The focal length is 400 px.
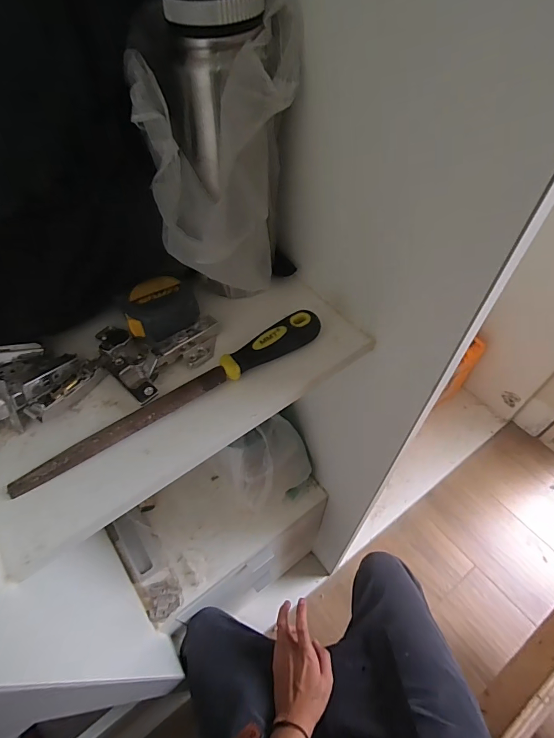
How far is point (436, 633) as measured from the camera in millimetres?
611

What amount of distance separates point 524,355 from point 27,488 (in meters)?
1.294

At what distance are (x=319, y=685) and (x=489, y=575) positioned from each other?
30.54 inches

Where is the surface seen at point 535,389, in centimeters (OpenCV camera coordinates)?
(76.9, 6.3, 126.7)

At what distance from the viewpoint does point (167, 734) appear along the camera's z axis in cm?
87.6

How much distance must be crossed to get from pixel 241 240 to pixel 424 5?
21.9 cm

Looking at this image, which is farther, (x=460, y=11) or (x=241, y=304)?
(x=241, y=304)

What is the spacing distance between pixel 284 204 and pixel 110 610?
642 millimetres

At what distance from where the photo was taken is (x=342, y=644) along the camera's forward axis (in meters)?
0.624

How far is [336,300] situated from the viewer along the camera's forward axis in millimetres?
433

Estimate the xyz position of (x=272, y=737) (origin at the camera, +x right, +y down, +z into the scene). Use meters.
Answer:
(-0.009, 0.475, 0.504)

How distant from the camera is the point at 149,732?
33.87 inches

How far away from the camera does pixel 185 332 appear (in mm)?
388

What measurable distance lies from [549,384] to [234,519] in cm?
102.9

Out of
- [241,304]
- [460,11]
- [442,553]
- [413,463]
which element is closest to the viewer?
[460,11]

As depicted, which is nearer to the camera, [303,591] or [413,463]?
[303,591]

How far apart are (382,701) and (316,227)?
612mm

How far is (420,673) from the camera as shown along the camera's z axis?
56.0 centimetres

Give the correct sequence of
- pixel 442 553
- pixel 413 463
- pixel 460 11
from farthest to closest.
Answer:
1. pixel 413 463
2. pixel 442 553
3. pixel 460 11

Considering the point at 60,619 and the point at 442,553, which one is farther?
the point at 442,553

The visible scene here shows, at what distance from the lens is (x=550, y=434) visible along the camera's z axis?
134.0 centimetres

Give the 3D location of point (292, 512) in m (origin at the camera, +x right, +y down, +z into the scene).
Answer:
(0.024, 0.264, 0.733)

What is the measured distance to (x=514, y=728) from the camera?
0.574m
